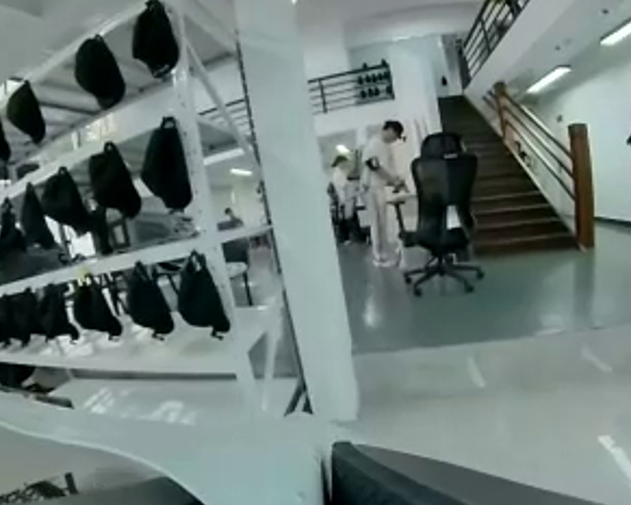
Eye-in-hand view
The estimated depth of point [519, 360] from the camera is 1426 mm.
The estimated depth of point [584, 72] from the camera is 3501 mm.
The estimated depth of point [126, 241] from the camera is 1393 mm.
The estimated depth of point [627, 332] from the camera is 1259 mm.
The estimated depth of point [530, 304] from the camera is 1792 mm.
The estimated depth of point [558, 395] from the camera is 1294 mm.
